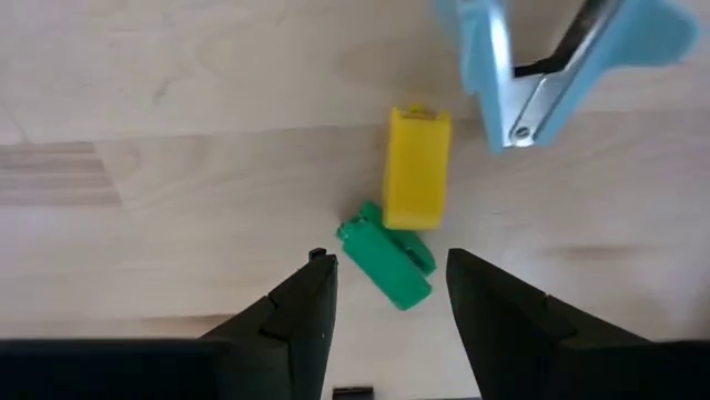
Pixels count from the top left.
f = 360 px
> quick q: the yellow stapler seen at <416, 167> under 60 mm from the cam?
No.
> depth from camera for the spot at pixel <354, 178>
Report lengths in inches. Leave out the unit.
5
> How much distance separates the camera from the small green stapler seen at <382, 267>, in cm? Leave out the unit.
13
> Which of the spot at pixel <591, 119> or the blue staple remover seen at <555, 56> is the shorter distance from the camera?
blue staple remover seen at <555, 56>
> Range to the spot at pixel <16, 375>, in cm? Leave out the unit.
4
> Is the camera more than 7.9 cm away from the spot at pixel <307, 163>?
Yes.
